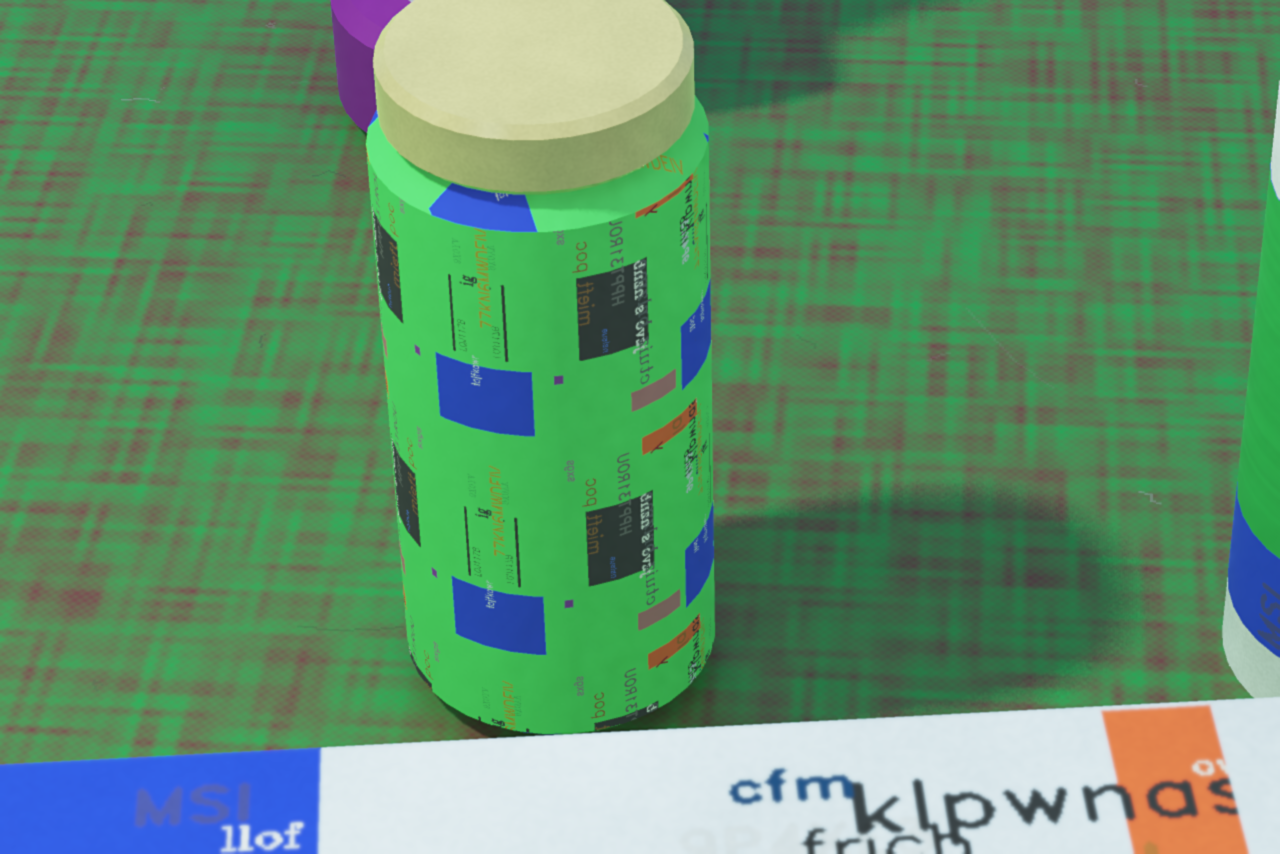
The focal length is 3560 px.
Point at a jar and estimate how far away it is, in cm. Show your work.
Pixel: (547, 353)
Opposite edges: (385, 368), (711, 364)
Size in pixels = √((711 - 385)² + (368 - 364)²) = 326 px
True size ≈ 6.2 cm
Depth = focal length · true size / size in pixels = 3560 · 6.2 / 326 = 67.7 cm
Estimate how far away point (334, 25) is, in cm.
88.7
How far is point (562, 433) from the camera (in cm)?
66.5
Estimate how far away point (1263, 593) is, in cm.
70.8
